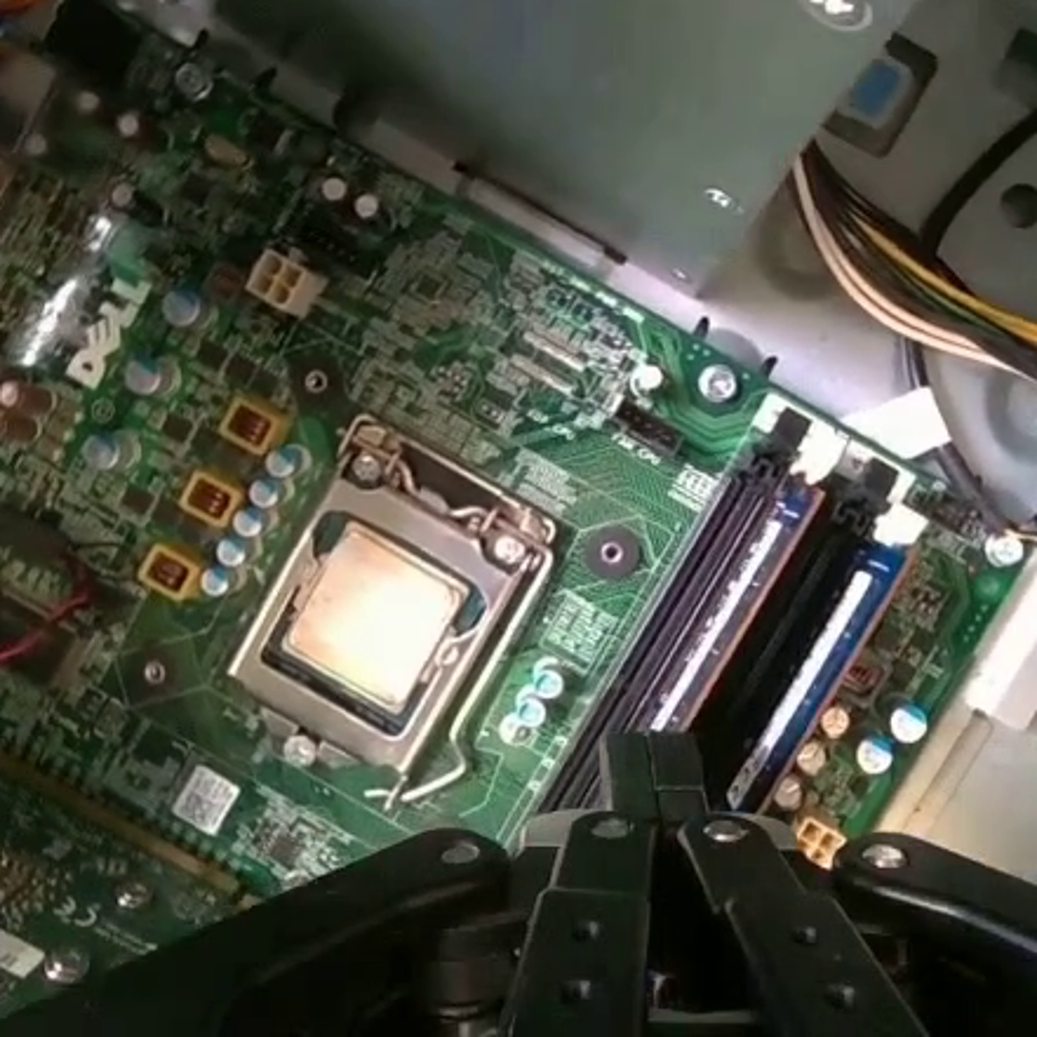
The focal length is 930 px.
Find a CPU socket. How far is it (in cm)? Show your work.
Pixel: (400, 596)
Edge pixels: (334, 744), (471, 474)
Span in pixels = sqrt((471 - 334)^2 + (744 - 474)^2) = 303 px
Real span ≈ 6.7 cm
Depth = focal length * real span / span in pixels = 930 * 6.7 / 303 = 20.6 cm
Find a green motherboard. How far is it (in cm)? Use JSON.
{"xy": [266, 360], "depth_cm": 20.5}
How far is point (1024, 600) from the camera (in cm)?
21.0
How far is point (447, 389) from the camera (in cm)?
20.4
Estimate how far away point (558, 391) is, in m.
0.204
